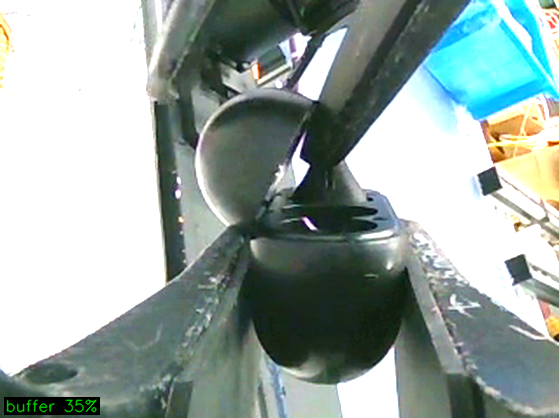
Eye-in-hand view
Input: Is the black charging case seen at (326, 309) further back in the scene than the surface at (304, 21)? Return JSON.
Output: {"result": false}
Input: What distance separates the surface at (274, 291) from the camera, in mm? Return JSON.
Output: {"result_mm": 109}
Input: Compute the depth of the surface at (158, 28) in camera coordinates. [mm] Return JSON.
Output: {"result_mm": 475}
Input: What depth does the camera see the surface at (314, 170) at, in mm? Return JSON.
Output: {"result_mm": 120}
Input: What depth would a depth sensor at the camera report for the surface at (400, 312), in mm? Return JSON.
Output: {"result_mm": 115}
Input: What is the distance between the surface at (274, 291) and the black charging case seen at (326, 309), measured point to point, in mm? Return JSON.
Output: {"result_mm": 8}
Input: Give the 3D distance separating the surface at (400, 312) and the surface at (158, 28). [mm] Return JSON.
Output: {"result_mm": 394}
